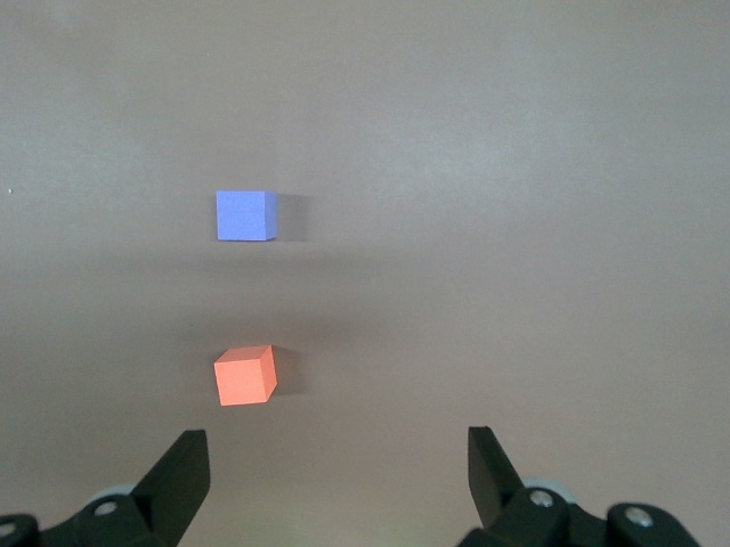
The surface at (159, 373) lies at a distance from the surface at (293, 210) of about 31.4 centimeters.
The surface at (681, 449) sits 63.4 centimeters from the camera.
In this photo, of the surface at (159, 373) and the surface at (507, 71), the one closer to the camera is the surface at (507, 71).
The surface at (33, 78) has a depth from the camera of 57.7 centimeters.
The surface at (293, 210) has a depth from the camera of 59.5 centimeters.
